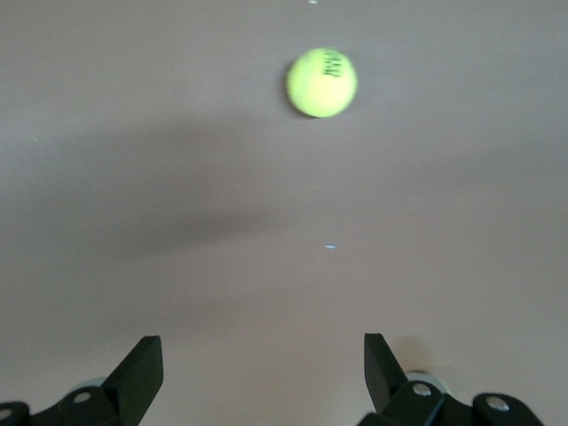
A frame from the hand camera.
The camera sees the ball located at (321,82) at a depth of 33.1 centimetres.
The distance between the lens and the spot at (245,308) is 46.1 centimetres.
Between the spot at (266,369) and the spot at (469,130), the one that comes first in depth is the spot at (469,130).
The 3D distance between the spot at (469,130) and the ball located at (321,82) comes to 21.0 centimetres.
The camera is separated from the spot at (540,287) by 49.2 centimetres.
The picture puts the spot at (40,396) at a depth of 47.2 centimetres.
